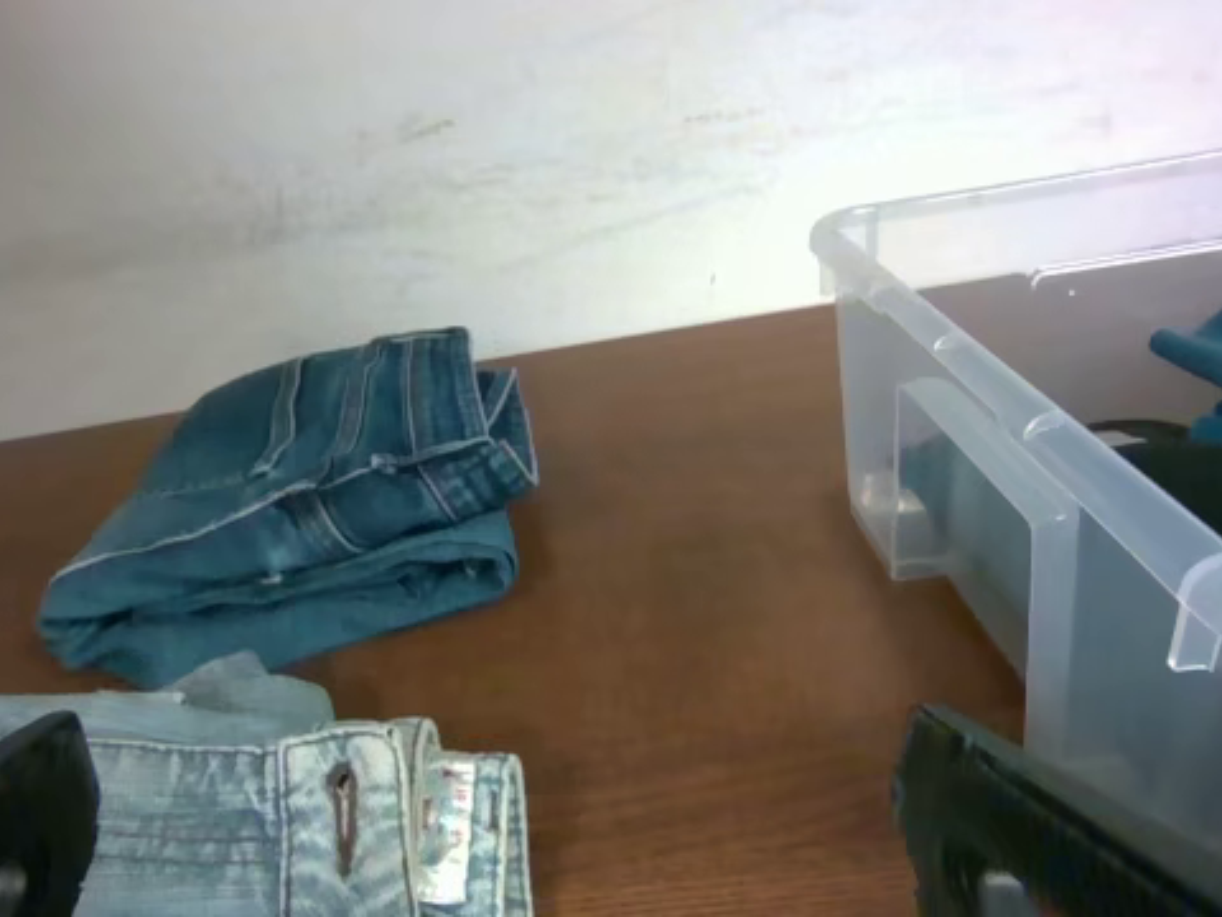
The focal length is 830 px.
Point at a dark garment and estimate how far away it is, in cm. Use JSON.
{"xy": [309, 531], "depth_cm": 36.6}
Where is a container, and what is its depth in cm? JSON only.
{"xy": [1136, 230], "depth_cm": 35.3}
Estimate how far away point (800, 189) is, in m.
0.579
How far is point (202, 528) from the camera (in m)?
0.374
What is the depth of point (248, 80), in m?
0.539
